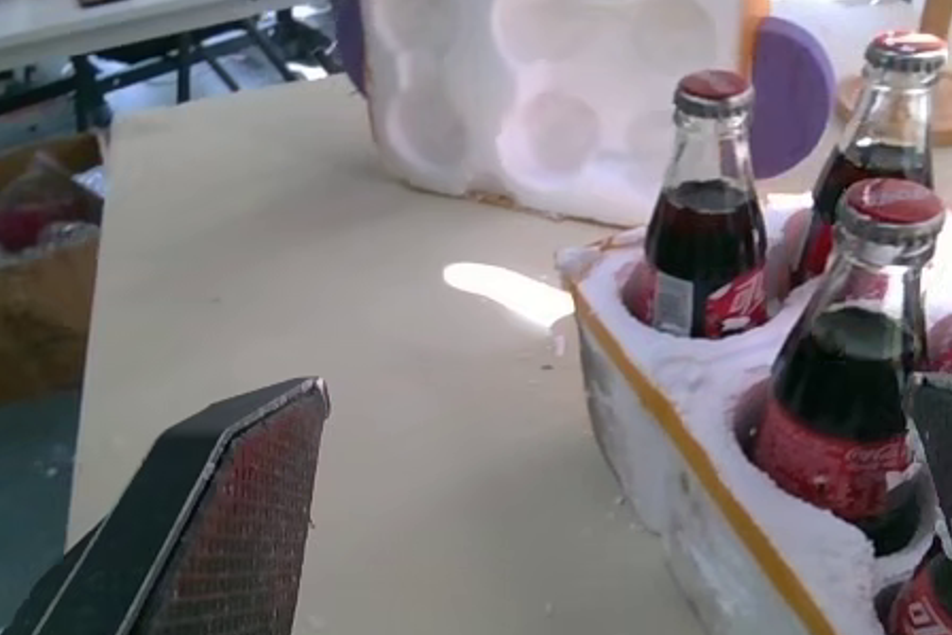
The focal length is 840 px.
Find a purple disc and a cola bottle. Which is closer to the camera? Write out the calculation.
Purple disc: pixel (791, 69), depth ≈ 49.5 cm
Cola bottle: pixel (698, 285), depth ≈ 32.2 cm
Depths: 32.2 < 49.5
Answer: cola bottle
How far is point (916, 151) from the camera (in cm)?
33.3
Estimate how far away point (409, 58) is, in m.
0.541
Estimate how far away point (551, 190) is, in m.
0.565
